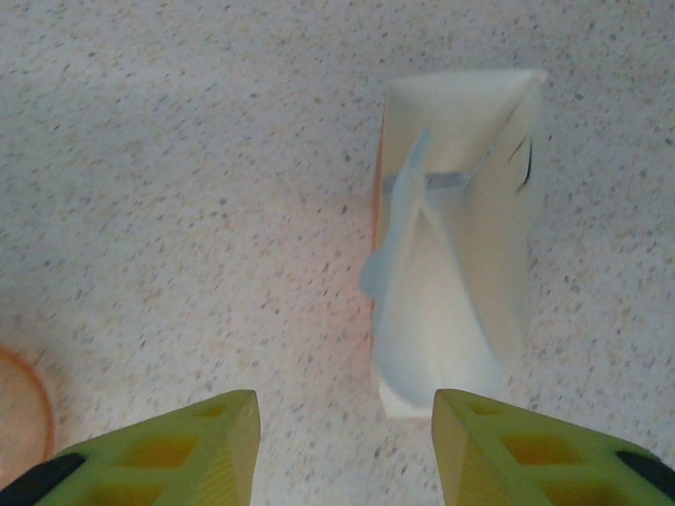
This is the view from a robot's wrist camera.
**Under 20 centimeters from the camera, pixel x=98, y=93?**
No

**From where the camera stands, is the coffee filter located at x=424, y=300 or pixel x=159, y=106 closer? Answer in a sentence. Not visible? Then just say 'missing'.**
In the comparison between the coffee filter located at x=424, y=300 and pixel x=159, y=106, the closer to the camera is the coffee filter located at x=424, y=300.

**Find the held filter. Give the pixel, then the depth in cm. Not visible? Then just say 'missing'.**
missing

